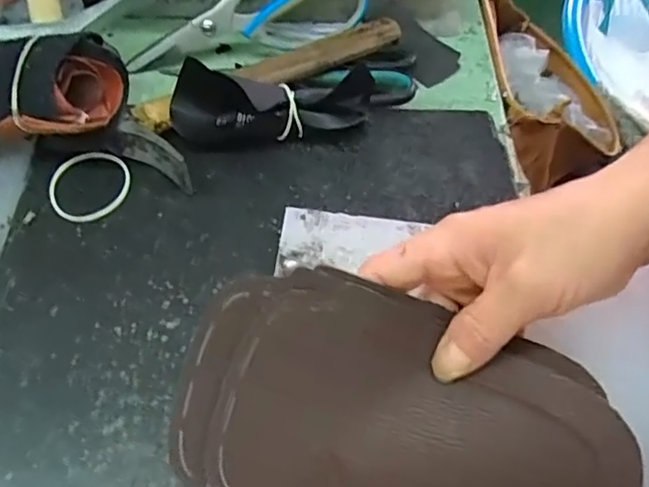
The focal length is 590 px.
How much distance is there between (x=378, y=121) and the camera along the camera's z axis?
1.304ft

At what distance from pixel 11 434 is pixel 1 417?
1.1 cm

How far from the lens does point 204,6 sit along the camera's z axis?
0.47 meters

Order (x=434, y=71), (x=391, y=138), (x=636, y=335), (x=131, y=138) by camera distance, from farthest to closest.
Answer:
(x=434, y=71) > (x=391, y=138) > (x=131, y=138) > (x=636, y=335)

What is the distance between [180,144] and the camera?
36.7 centimetres

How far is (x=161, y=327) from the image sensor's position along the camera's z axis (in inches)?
12.18

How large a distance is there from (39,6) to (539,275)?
14.57 inches

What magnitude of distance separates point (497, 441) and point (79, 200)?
0.26 m

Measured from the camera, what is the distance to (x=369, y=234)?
1.045 feet

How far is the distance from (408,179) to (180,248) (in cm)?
14.6

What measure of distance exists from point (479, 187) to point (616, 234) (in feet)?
0.46

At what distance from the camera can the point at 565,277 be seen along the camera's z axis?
0.23m

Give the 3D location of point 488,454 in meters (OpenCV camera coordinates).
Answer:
(0.067, 0.086, 0.245)

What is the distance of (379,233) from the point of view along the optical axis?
31.9cm

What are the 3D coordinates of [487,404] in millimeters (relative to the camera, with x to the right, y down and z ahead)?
(68, 67, 250)

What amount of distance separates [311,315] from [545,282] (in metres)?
0.09

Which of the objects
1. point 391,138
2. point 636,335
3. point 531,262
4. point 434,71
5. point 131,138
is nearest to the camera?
point 531,262

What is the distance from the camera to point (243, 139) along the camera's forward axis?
0.38m

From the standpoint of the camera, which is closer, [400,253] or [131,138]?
[400,253]

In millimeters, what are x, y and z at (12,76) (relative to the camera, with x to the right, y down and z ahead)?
(-185, -99, 343)

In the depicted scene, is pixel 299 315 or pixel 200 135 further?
pixel 200 135

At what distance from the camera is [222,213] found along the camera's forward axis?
35.3 centimetres

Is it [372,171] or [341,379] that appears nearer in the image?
[341,379]
